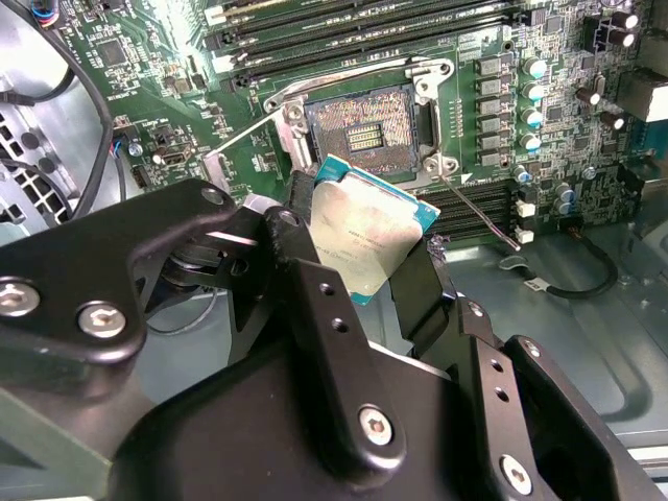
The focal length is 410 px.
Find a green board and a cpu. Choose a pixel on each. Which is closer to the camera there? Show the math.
Green board: pixel (158, 64), depth ~ 21.7 cm
Cpu: pixel (376, 224), depth ~ 14.2 cm
Compare the depths: 14.2 < 21.7
Answer: cpu
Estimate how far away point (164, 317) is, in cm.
29.1
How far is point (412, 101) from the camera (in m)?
0.22
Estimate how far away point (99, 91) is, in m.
0.23
